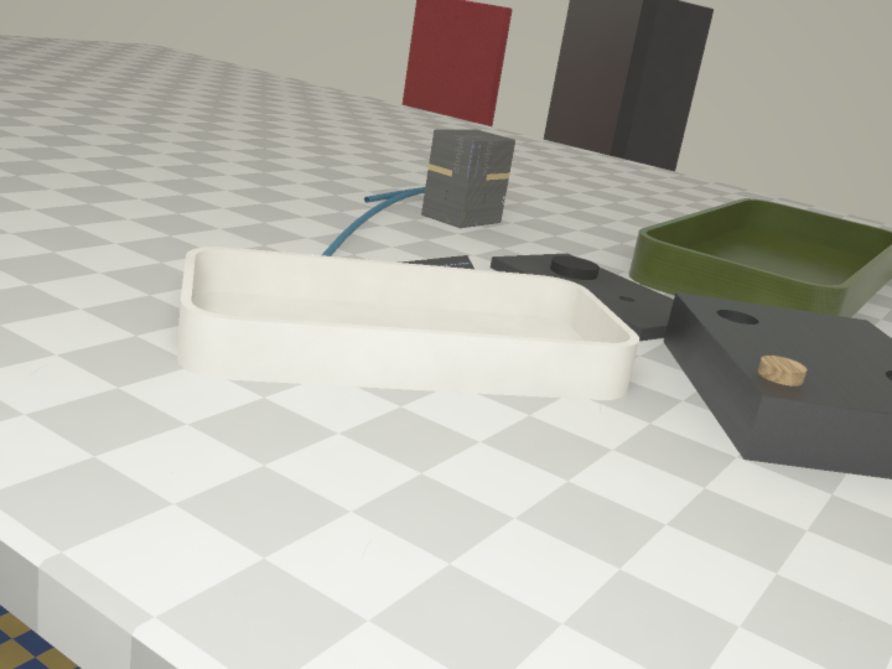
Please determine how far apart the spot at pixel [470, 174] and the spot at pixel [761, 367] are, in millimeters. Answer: 395
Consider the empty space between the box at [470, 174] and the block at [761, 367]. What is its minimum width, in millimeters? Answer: 267
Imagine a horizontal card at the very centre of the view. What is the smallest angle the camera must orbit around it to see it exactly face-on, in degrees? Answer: 70
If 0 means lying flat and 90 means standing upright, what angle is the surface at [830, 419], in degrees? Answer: 90
